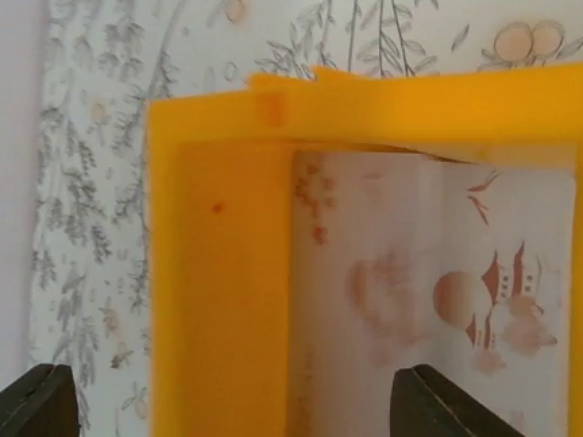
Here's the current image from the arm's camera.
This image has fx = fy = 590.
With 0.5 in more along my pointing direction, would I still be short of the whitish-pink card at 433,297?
yes
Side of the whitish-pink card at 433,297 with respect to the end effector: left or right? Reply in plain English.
In this image, the whitish-pink card at 433,297 sits on the gripper's right.
